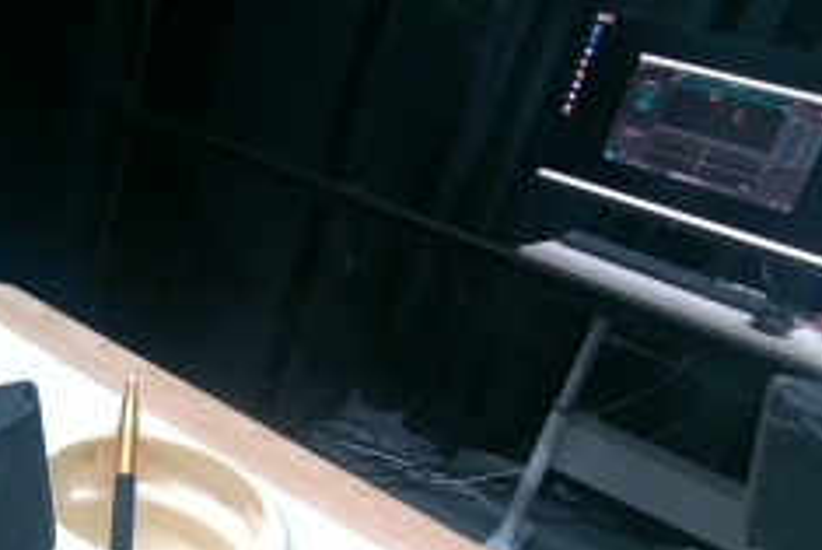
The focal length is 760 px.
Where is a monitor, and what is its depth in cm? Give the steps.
Location: (736, 134)
Edge pixels: (708, 232), (761, 44)
Apparent size = √((761 − 708)² + (232 − 44)²) = 195 px
Real size ≈ 35.2 cm
Depth = focal length × real size ÷ apparent size = 760 × 35.2 ÷ 195 = 137.2 cm
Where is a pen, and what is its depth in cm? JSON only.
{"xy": [124, 502], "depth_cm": 27.9}
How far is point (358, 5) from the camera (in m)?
1.47
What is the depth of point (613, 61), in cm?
151.4
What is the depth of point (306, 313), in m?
1.67
